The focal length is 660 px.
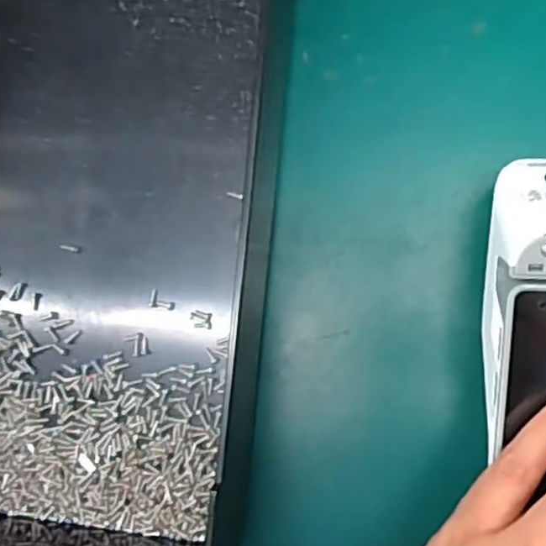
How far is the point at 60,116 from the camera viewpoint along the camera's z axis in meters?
0.280

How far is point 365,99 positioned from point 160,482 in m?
0.172

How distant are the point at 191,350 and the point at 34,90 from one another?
0.129 metres

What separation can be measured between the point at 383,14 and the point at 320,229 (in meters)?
0.089

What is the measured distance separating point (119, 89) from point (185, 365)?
0.382 ft

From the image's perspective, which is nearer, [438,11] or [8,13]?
[438,11]

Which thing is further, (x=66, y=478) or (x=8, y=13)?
(x=8, y=13)

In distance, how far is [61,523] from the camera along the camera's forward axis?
26.2cm

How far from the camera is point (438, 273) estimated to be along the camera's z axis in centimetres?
26.0

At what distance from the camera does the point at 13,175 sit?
0.279 m

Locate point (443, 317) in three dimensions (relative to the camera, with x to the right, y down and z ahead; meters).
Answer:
(0.068, 0.018, 0.259)

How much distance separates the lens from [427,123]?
0.855 feet

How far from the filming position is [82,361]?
0.269m

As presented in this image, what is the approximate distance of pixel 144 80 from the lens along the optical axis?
0.274 meters

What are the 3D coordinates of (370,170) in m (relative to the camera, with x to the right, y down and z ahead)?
(0.039, -0.040, 0.262)

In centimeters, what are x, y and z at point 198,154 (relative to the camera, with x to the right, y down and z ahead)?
(-3.0, -4.7, 26.7)

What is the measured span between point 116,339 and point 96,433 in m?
0.039

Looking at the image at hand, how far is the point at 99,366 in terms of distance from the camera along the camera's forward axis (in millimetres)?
266

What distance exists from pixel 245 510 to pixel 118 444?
58mm

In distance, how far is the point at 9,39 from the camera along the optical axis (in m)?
0.289

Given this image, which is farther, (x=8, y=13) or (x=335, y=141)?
(x=8, y=13)
